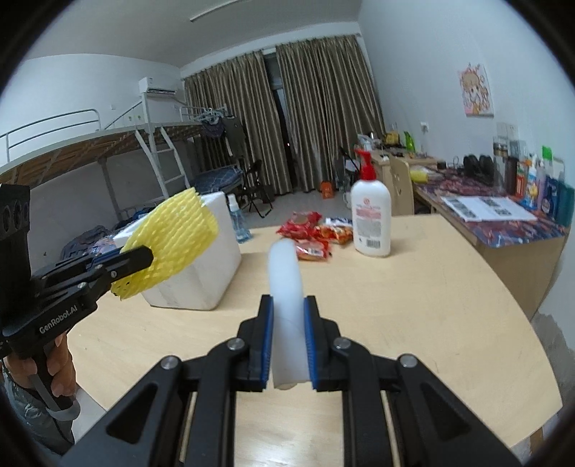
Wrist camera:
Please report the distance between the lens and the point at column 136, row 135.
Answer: 140 centimetres
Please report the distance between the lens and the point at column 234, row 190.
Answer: 345 centimetres
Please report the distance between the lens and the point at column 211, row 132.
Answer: 253 centimetres
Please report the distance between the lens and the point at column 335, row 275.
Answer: 37 centimetres
